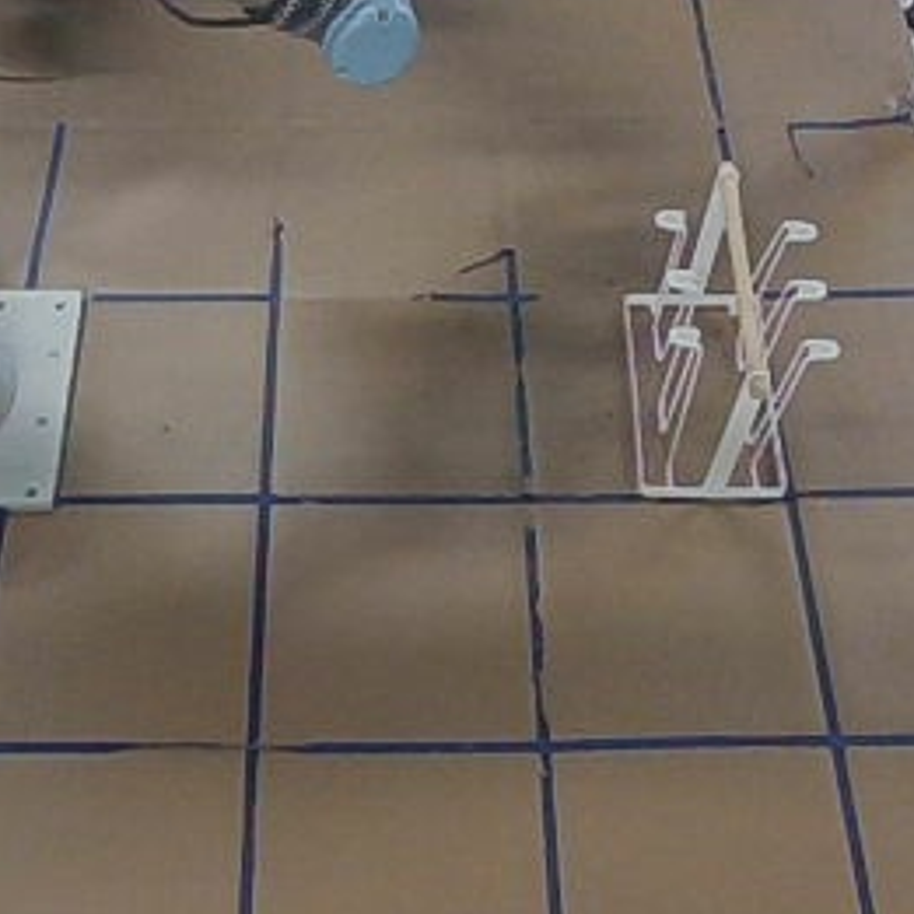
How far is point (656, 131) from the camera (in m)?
1.405
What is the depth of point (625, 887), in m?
1.002
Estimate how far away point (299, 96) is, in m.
1.438
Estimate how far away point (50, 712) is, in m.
1.081
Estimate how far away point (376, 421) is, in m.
1.220
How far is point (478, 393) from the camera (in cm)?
123.7
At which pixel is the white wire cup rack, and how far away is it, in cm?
(712, 383), 123.2 cm
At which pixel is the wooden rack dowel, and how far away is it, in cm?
(754, 358), 102.1 cm
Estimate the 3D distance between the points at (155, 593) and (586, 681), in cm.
38.0
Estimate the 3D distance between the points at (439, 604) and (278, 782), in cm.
21.0
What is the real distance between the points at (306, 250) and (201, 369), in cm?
18.1
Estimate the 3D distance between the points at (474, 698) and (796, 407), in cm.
43.0
